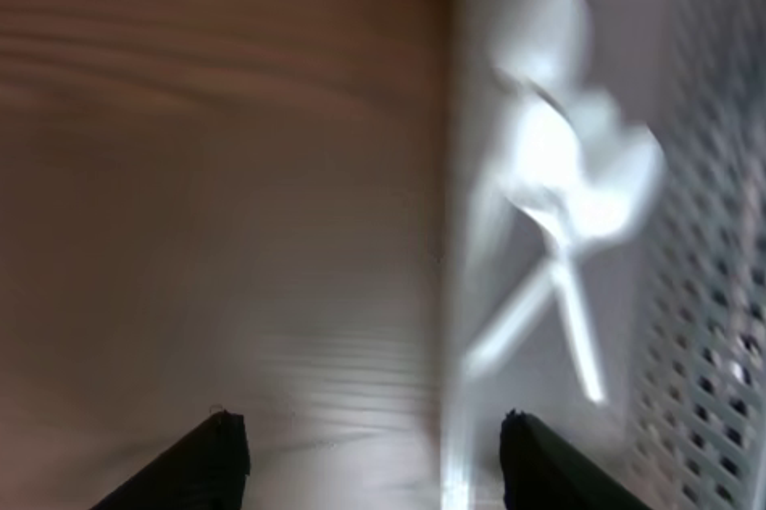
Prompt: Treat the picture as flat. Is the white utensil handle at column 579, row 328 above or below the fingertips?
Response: above

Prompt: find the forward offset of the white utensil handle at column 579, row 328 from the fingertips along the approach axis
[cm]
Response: 17.1 centimetres

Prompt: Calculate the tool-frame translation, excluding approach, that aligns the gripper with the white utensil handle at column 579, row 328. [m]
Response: 0.118 metres right, then 0.091 metres down

